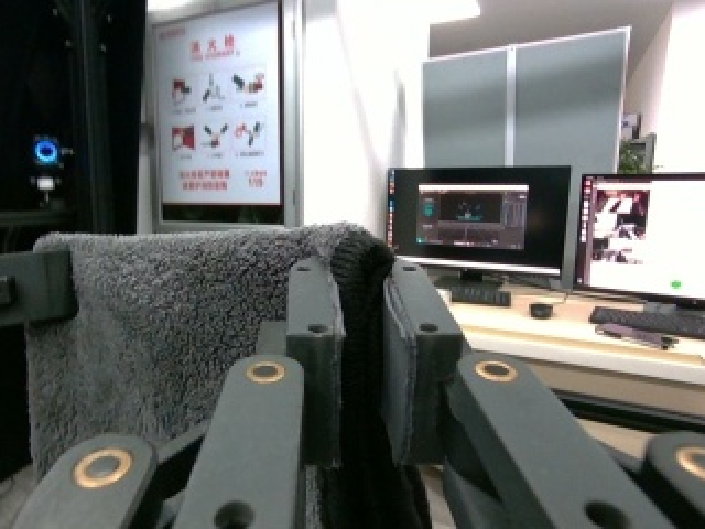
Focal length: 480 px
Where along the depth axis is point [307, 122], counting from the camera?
56 inches
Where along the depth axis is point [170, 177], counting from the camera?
66 inches
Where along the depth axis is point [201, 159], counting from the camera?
63 inches
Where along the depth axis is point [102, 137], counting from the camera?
56 inches
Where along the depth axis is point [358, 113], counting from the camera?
64 inches
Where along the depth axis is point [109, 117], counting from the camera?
57 inches
